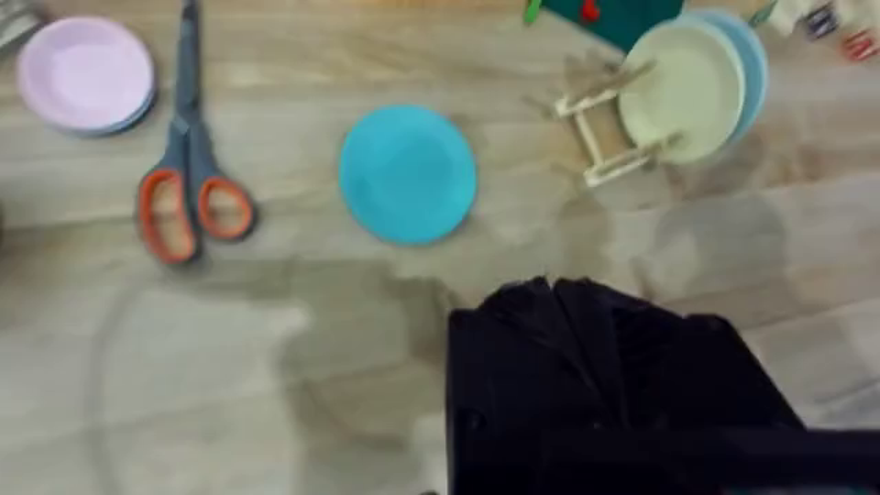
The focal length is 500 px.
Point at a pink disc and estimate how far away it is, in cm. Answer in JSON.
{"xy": [87, 76], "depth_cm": 35.1}
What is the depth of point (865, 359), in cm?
53.5
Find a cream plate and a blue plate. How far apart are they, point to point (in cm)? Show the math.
Cream plate: pixel (682, 98), depth ≈ 41.8 cm
Blue plate: pixel (407, 169), depth ≈ 41.4 cm
Offset in the image plane ≈ 23.7 cm
Depth offset = 41.8 − 41.4 = 0.4 cm
Straight-line distance = √(offset in the image plane² + depth offset²) = √(23.7² + 0.4²) = 23.7 cm
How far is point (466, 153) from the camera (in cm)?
42.6
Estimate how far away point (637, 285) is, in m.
0.47
